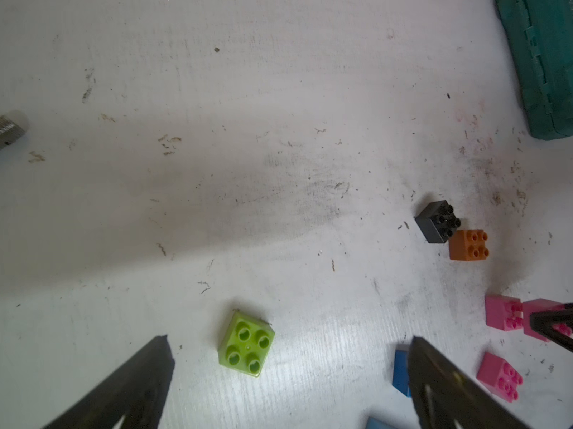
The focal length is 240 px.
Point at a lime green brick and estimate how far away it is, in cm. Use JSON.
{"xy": [246, 344], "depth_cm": 17.4}
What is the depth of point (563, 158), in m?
0.365
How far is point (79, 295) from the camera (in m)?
0.163
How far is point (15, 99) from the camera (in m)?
0.162
